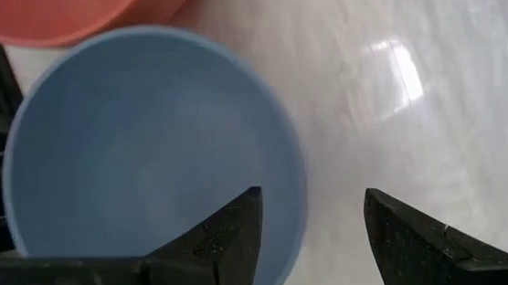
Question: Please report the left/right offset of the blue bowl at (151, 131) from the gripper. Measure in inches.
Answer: 3.8in left

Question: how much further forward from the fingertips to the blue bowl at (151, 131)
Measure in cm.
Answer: approx. 8.4cm

